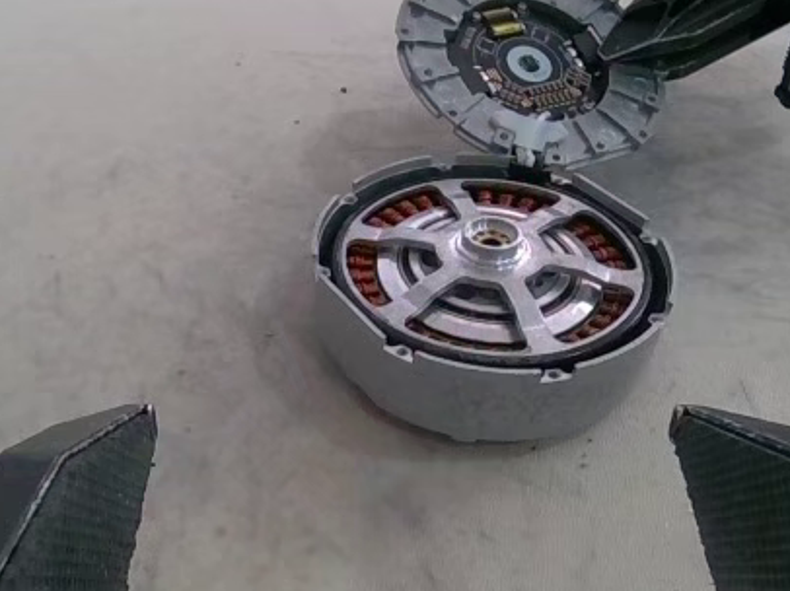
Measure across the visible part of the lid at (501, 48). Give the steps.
Real span: about 8.8 cm
Edge pixels: (401, 8), (657, 112)
Span in pixels = sqrt((657 - 401)^2 + (112 - 8)^2) = 276 px
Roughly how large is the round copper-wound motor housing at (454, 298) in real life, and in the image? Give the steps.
Real span: about 9.4 cm
Edge pixels: (318, 298), (670, 298)
Span in pixels = 670 - 318 = 352 px
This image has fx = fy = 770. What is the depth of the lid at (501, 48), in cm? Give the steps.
Distance from the camera = focal length * real span / span in pixels = 770 * 8.8 / 276 = 24.6 cm
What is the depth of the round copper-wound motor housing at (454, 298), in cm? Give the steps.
Distance from the camera = focal length * real span / span in pixels = 770 * 9.4 / 352 = 20.6 cm
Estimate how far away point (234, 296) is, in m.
0.237
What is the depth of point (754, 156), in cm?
30.4
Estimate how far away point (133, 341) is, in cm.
22.3
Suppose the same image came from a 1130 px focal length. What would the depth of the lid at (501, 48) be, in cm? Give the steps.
Distance from the camera = focal length * real span / span in pixels = 1130 * 8.8 / 276 = 36.0 cm
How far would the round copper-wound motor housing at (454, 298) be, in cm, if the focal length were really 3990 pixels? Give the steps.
Distance from the camera = focal length * real span / span in pixels = 3990 * 9.4 / 352 = 106.6 cm
